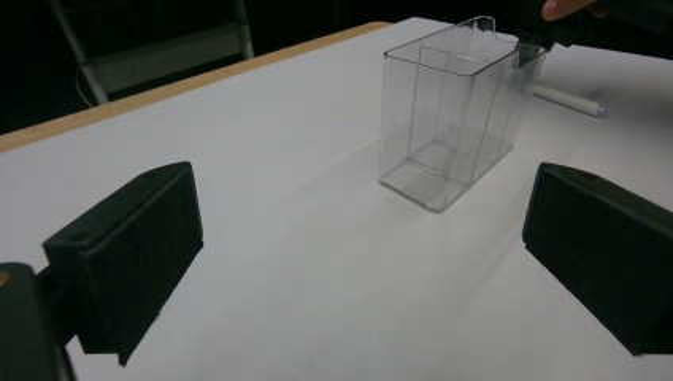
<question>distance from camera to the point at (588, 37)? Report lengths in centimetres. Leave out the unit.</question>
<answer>36.2</answer>
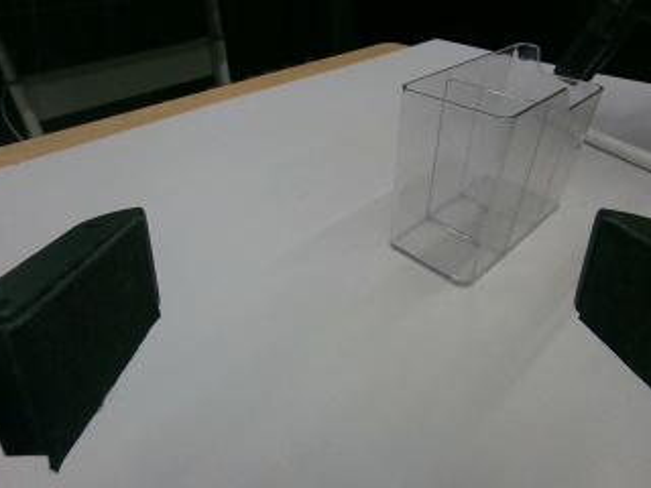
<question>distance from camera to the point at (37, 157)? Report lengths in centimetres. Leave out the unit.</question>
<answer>40.1</answer>
